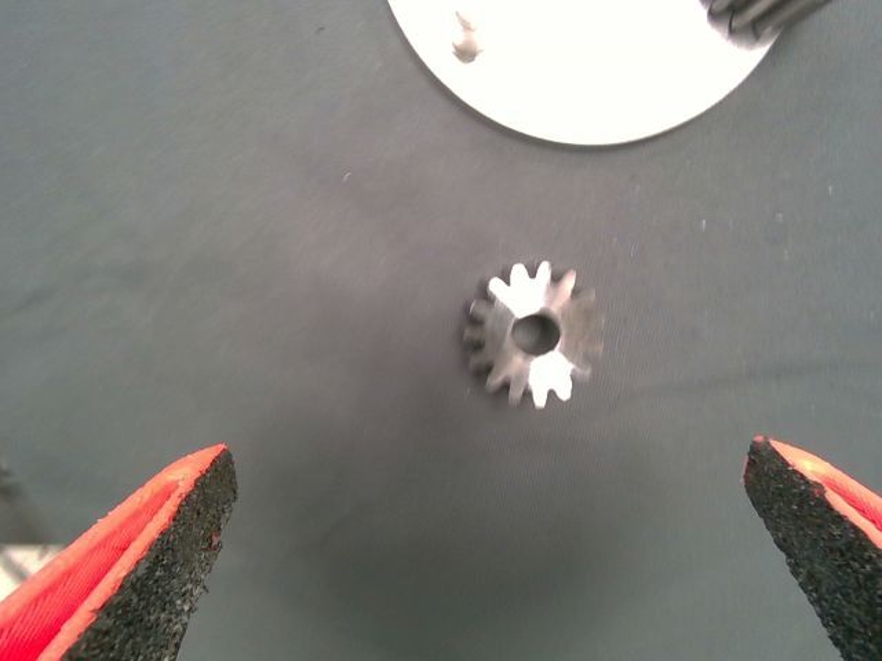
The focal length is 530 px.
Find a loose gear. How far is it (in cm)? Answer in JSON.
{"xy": [534, 336], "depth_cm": 16.4}
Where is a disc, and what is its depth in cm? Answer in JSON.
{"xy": [579, 70], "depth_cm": 16.6}
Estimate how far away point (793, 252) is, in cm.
18.3
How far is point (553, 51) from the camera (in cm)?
16.4
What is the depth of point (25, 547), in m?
0.191
